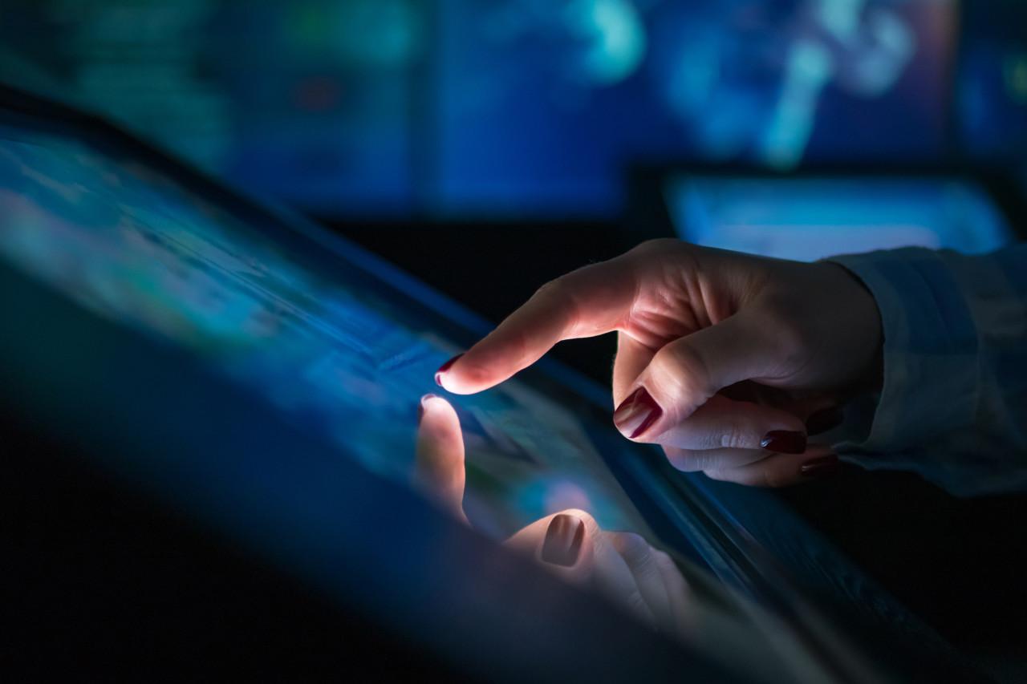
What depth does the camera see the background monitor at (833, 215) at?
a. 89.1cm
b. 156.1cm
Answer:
b
